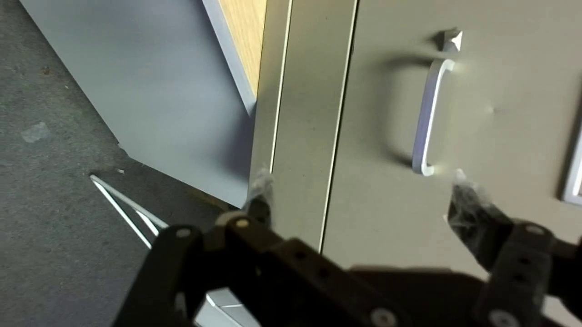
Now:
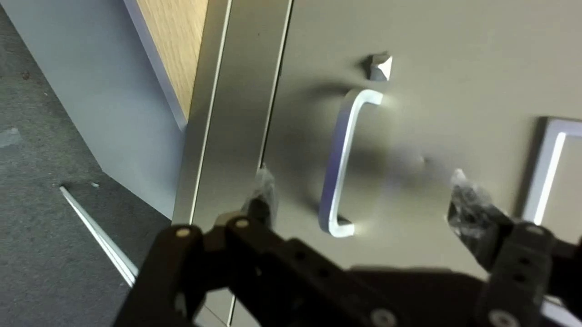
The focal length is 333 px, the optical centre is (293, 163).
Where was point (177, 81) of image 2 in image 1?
[247, 64]
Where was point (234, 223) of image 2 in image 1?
on the gripper
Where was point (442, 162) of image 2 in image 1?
[509, 111]
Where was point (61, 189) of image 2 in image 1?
[91, 177]
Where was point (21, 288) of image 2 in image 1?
[65, 273]
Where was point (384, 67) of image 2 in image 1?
[456, 40]
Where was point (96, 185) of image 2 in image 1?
[122, 171]
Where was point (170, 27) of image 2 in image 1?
[240, 17]
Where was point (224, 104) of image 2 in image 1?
[295, 81]
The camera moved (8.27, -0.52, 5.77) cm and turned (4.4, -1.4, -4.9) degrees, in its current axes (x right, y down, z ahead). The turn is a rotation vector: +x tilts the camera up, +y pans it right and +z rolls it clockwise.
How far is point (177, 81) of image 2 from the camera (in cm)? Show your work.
Same point in image 1: (247, 64)
Lens distortion: small
Corrected for the turn = (247, 64) rotated by (-4.4, 1.4, 4.9) degrees = (263, 88)
Disparity in x = 263 − 177 = 86 px
Pixels from centre = 263 − 293 = -30 px
Depth = (focal length × move right − pixels from centre × move ahead) / disparity = (333 × 8.27 − (-30) × 5.77) / 86 = (2753.91 − (-173.1)) / 86 = 2927.01 / 86 = 34.0 cm
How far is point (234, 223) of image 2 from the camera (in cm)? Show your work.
Same point in image 1: it moves with the camera, so can't triangulate
Estimated depth ≈ 11.5 cm
